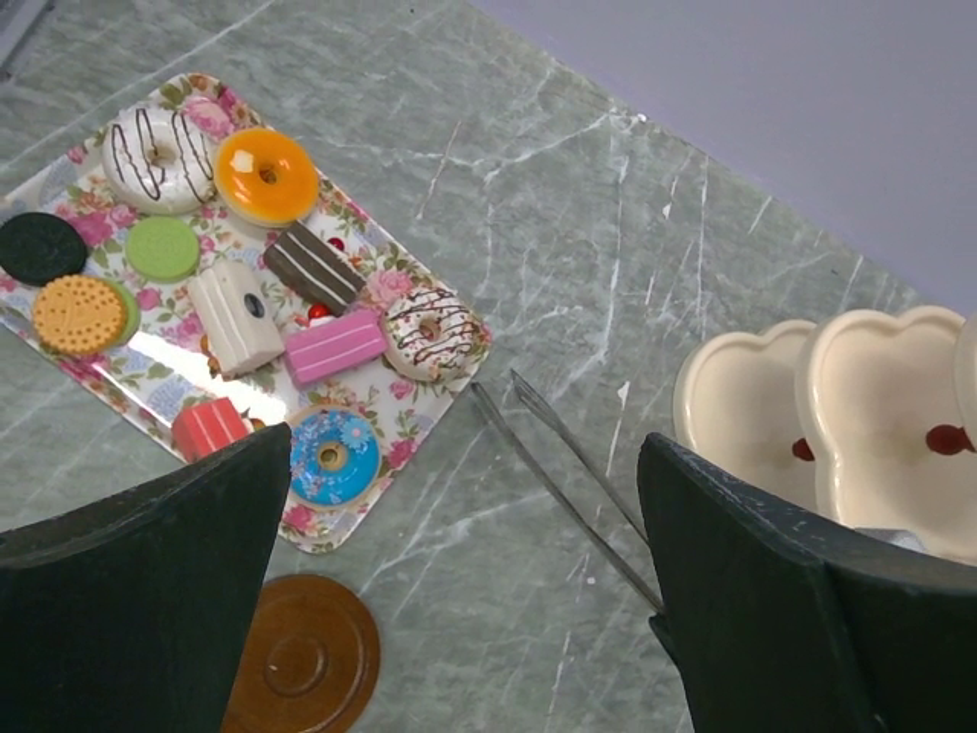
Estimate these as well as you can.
- the orange doughnut seen at (266, 176) horizontal side vs hand: left
- lateral gap from the fingertips to the floral tray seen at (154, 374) (cm): 21.1 left
- the white doughnut seen at (157, 156) offset from gripper (L/R) (cm): 21.0 left
- the white doughnut seen at (157, 156) forward offset from the fingertips along the approach axis (cm): 26.6
